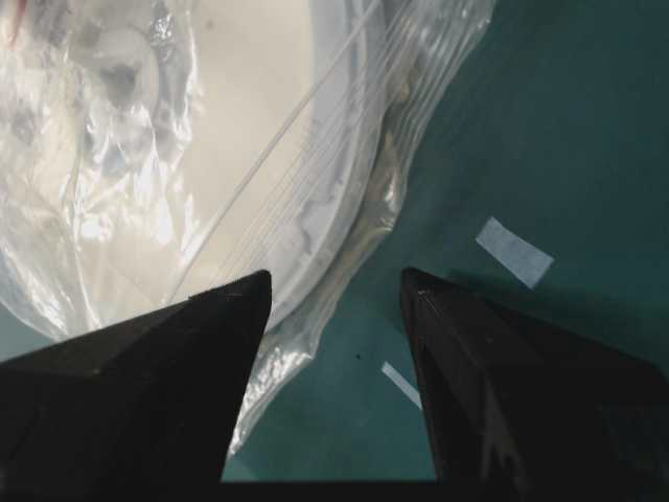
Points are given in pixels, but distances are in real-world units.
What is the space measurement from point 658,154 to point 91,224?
0.175m

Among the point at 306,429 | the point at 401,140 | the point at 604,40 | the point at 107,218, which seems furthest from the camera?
the point at 107,218

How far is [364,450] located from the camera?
0.187 metres

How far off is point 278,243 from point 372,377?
0.046m

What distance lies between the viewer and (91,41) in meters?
0.221

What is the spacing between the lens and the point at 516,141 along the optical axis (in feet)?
0.510

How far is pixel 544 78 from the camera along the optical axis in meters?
0.151

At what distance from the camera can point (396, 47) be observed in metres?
0.166

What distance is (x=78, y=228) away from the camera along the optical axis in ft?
0.771

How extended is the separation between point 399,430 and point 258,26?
0.116 metres

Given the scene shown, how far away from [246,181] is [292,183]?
1.6 centimetres

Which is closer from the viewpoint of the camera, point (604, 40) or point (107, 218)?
point (604, 40)

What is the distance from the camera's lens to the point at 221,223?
0.202 m

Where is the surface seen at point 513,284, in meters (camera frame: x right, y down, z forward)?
(0.043, 0.006, 0.159)

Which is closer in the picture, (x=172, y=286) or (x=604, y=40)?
(x=604, y=40)

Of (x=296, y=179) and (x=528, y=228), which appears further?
(x=296, y=179)

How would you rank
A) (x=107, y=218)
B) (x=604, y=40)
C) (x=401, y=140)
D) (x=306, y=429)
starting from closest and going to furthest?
(x=604, y=40) < (x=401, y=140) < (x=306, y=429) < (x=107, y=218)

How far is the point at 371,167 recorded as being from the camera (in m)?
0.175

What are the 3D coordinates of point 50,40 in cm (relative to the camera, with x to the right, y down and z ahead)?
(-9.6, -7.6, 23.2)

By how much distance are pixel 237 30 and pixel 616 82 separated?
10.2cm

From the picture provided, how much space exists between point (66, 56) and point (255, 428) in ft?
0.455

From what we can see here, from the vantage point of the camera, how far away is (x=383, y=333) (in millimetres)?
180

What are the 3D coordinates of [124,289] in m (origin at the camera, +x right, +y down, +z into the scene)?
(-0.069, 0.009, 0.226)
